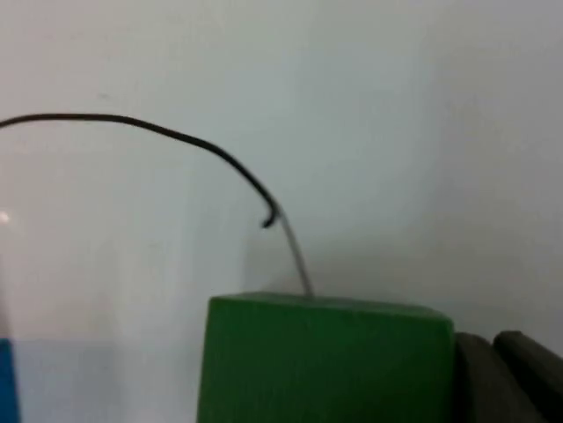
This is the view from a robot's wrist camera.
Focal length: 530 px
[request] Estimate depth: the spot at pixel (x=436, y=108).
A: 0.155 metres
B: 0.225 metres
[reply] A
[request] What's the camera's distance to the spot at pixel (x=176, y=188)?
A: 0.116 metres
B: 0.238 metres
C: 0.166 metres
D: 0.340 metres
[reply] C
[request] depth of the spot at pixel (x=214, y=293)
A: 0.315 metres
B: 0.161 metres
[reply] B
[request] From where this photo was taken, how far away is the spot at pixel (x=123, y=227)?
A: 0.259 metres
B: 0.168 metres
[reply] B
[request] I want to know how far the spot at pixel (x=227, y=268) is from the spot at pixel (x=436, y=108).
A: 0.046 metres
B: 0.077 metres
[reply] B
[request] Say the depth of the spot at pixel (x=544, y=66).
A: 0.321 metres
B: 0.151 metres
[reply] B
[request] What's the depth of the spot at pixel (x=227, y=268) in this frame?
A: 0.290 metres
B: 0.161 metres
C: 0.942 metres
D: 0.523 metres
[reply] B
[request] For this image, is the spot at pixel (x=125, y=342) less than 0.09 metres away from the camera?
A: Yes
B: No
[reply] B
